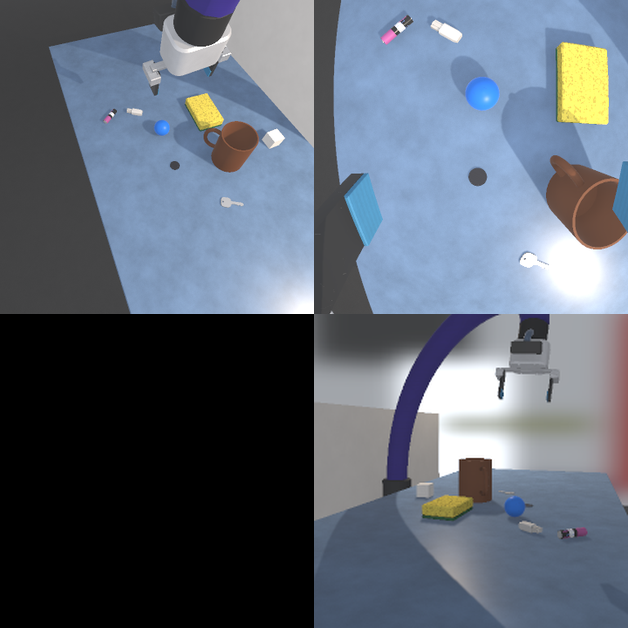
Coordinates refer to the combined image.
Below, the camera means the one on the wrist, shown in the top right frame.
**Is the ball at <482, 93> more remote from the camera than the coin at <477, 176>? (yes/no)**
No.

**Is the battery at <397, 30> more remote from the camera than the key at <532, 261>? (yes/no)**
No.

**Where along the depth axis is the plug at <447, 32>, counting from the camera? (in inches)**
11.6 inches.

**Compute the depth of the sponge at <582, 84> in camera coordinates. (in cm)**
28.8 centimetres.

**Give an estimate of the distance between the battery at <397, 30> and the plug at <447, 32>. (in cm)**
7.1 centimetres.

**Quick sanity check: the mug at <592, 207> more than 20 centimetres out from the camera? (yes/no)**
Yes.

